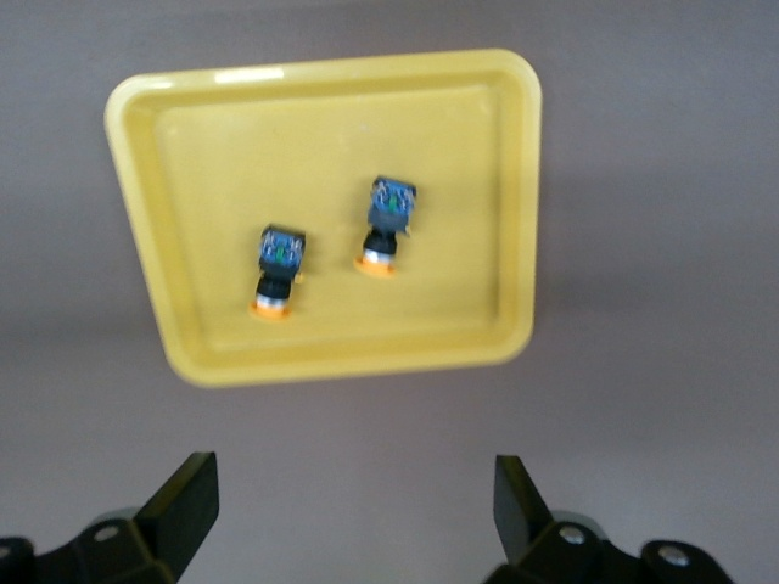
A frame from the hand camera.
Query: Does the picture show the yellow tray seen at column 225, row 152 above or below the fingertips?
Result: above
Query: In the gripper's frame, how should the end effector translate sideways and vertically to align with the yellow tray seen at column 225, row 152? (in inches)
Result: left by 5 in and up by 6 in
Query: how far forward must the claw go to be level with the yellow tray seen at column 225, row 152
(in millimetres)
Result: 250 mm
